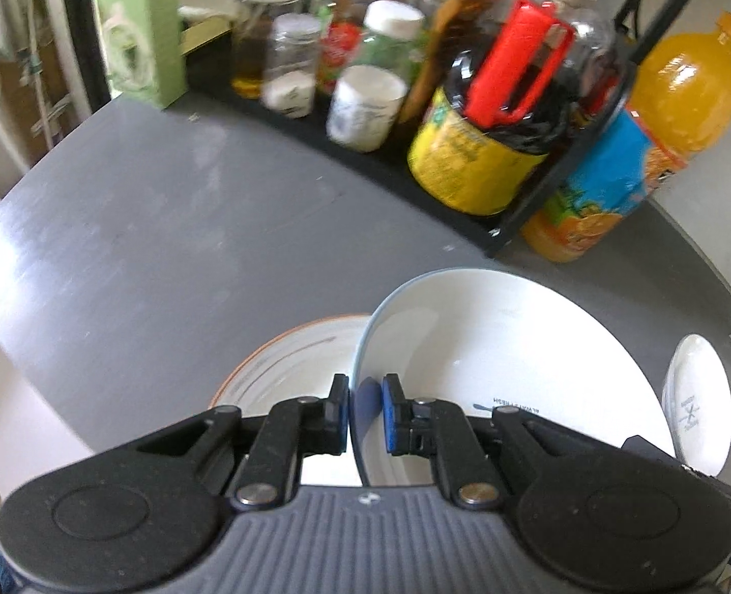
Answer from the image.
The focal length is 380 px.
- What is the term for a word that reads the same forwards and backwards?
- A palindrome
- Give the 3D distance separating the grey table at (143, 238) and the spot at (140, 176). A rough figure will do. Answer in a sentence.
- The distance is about 3 inches.
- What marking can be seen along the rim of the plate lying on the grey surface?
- A thin, reddish-brown line
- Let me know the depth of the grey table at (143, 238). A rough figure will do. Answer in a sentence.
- Its depth is about 10 inches.
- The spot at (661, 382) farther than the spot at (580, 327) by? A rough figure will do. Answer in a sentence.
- It's 5 inches farther away.
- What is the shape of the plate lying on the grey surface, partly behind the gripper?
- Round
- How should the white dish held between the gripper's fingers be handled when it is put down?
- It should be lowered gently and released only once it is fully supported, as it may chip or break.
